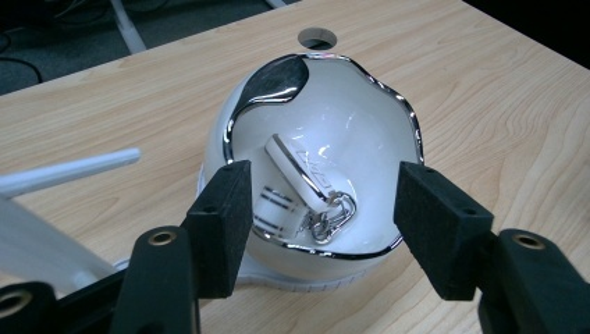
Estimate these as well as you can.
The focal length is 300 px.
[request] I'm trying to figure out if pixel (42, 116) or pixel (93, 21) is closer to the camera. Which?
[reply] Pixel (42, 116) is nearer the lens.
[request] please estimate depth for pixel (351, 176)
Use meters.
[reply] That's 0.230 meters.
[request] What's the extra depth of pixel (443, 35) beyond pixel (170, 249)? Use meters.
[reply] My estimate is 0.334 meters.
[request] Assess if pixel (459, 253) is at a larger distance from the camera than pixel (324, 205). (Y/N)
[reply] N
